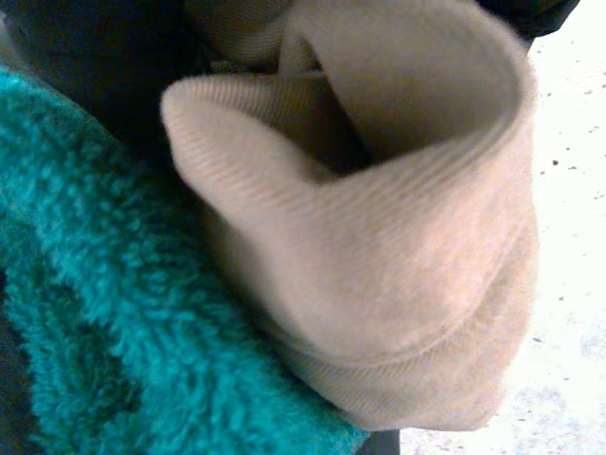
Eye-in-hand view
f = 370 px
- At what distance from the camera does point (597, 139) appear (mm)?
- 457 mm
